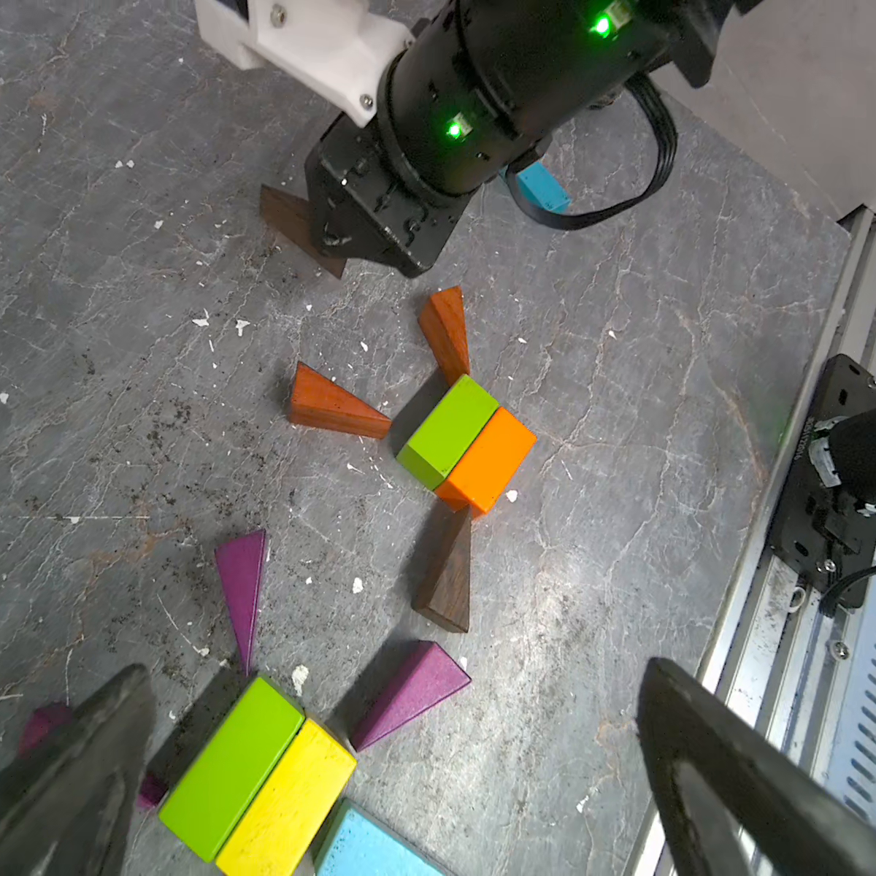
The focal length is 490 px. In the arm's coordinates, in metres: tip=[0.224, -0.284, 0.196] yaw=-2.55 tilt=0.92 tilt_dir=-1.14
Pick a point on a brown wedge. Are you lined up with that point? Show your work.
Brown wedge: pixel (449, 578)
Spot straight below the gripper: (325, 672)
Offset right in the picture ≈ 0.060 m
Offset up in the picture ≈ 0.043 m
Picture right, in the arm's axes = (cos(yaw), sin(yaw)) = (cos(-2.55), sin(-2.55)) = (-0.830, -0.558)
Picture up, in the arm's axes = (-sin(yaw), cos(yaw)) = (0.558, -0.830)
Move = offset right × picture right + offset up × picture up = 0.060 × (-0.830, -0.558) + 0.043 × (0.558, -0.830) = (-0.026, -0.069) m
Goal = tip + move = (0.224, -0.284) + (-0.026, -0.069) = (0.198, -0.353) m
Distance to move = √((-0.026)² + (-0.069)²) = 0.074 m
Lined up (within 0.02 m)? 0.074 ≥ 0.02, so no
